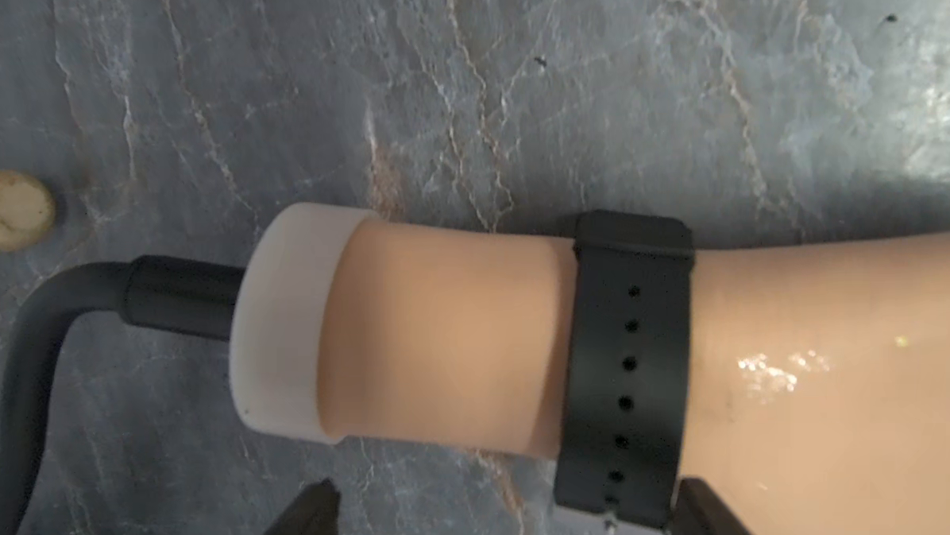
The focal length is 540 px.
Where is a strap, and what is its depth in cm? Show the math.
Location: (628, 337)
Endpoints: (568, 369), (687, 379)
Size in pixels = √((687 − 568)² + (379 − 369)²) = 119 px
True size ≈ 2.1 cm
Distance = focal length × true size / size in pixels = 540 × 2.1 / 119 = 9.5 cm
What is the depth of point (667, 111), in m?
0.130
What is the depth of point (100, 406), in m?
0.194
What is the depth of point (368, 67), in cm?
14.4
